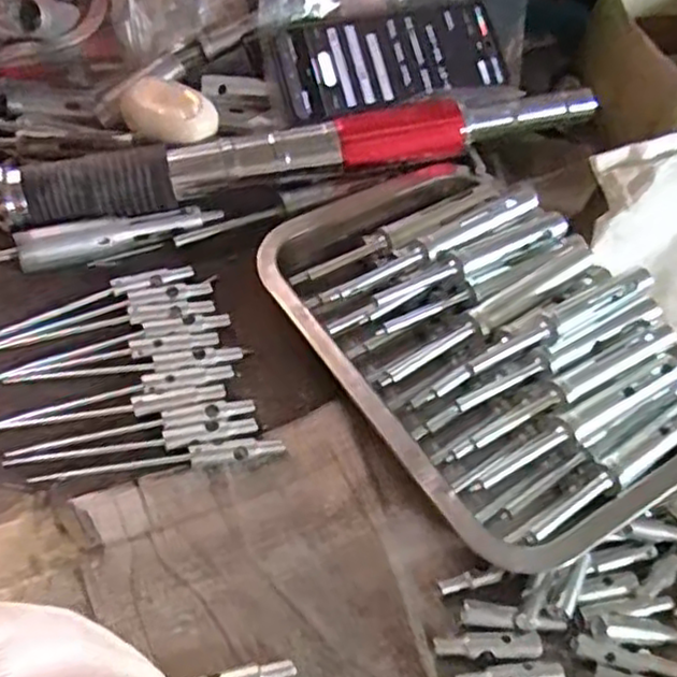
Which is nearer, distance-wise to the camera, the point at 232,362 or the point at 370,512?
the point at 370,512

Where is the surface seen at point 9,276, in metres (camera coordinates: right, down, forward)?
(-0.200, -0.037, 0.452)

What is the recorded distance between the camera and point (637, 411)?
0.41 meters

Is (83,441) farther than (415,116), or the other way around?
(415,116)

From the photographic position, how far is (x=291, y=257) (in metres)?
0.50

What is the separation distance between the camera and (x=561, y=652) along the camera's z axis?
36.3 cm

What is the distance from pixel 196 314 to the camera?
0.45 m

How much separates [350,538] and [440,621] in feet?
0.20

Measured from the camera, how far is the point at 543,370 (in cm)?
40.8

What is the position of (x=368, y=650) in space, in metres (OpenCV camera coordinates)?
(0.014, 0.149, 0.353)

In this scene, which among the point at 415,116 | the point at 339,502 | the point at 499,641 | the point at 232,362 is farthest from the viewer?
the point at 415,116

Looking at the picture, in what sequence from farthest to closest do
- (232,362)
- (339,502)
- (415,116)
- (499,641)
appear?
(415,116), (232,362), (339,502), (499,641)

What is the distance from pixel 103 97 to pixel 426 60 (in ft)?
0.75

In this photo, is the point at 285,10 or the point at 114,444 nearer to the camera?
the point at 114,444

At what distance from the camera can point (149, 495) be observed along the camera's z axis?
0.39 m

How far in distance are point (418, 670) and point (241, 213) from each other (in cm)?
30.3

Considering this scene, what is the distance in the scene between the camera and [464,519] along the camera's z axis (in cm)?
36.5

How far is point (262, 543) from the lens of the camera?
37.7 cm

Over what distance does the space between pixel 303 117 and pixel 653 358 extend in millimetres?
272

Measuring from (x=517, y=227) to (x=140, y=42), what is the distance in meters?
0.31

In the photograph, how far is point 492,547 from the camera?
0.36 m

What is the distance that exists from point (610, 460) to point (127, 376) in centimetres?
26.5

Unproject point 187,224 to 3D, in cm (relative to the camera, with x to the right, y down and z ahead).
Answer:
(-9.9, -7.5, 49.0)
